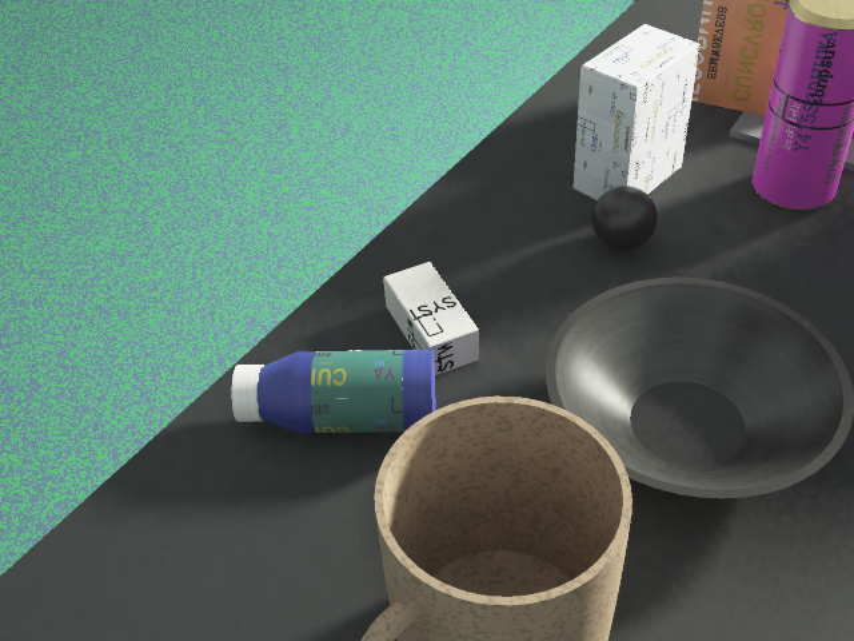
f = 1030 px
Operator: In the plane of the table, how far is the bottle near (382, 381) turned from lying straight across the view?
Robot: Roughly 1°.
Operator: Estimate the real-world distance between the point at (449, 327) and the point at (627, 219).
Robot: Roughly 13.6 centimetres.
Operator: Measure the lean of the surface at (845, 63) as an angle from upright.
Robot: Roughly 0°.
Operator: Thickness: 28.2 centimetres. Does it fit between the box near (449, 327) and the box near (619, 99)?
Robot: No.
